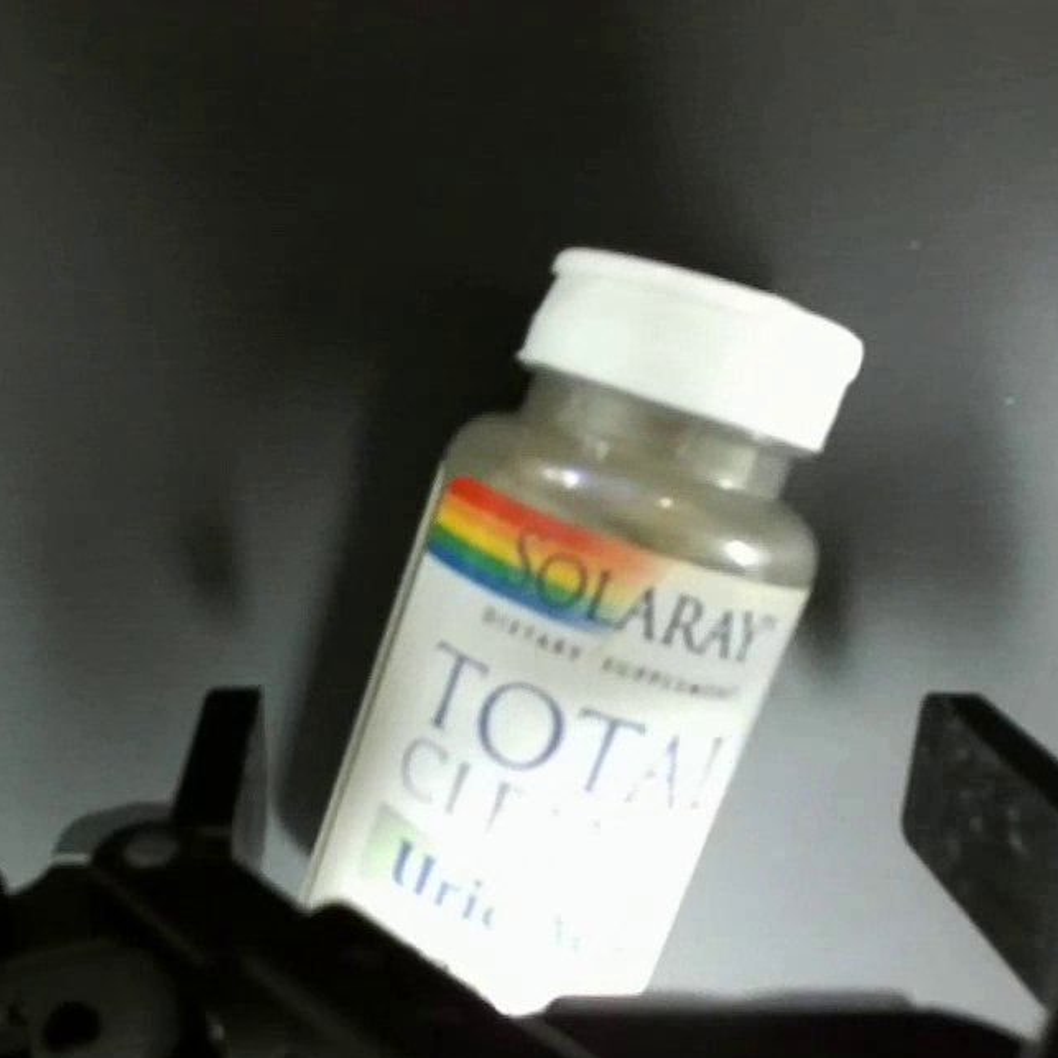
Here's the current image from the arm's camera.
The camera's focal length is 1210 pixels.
To get to the cap at [660, 331], does the bottle need to travel up or down in the frame? Up.
Would the gripper, opening to 3.5 centimeters, be wide enough for the cap at [660, 331]? Answer yes or no. Yes.
